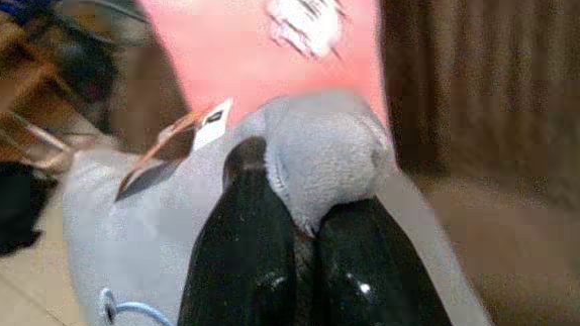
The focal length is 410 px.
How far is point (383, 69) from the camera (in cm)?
52.1
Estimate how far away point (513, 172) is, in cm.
50.2
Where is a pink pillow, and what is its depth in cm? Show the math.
Pixel: (258, 24)
Edge pixels: (152, 23), (379, 20)
Apparent size = √((379 − 152)² + (23 − 20)²) = 227 px
Actual size ≈ 25.4 cm
Depth = focal length × actual size / apparent size = 410 × 25.4 / 227 = 45.9 cm
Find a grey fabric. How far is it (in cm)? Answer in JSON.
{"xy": [329, 153], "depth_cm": 6.7}
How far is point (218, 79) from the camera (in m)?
0.457
